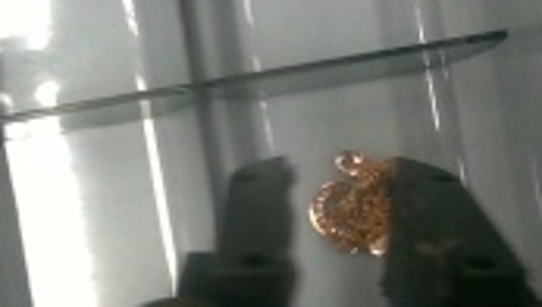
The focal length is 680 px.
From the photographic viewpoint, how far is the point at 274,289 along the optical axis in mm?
77

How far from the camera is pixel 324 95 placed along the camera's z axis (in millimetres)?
152

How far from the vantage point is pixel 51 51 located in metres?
0.153

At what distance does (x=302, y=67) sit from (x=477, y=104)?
0.130 feet

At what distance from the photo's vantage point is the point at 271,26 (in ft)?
0.500

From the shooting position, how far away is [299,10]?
152 mm

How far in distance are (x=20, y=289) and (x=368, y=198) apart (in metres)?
0.080

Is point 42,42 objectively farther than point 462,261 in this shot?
Yes

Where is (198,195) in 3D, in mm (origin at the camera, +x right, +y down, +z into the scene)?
(-16, 9, 151)

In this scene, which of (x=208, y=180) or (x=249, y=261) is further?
(x=208, y=180)

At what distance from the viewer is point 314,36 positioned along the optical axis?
15.2 centimetres

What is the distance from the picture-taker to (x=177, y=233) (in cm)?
15.1

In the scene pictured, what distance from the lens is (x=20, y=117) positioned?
153 millimetres

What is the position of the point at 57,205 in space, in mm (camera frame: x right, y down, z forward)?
(-47, 12, 152)

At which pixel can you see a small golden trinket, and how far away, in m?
(352, 205), 0.150 m

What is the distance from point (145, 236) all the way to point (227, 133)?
1.15 inches

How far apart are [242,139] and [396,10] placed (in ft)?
0.145
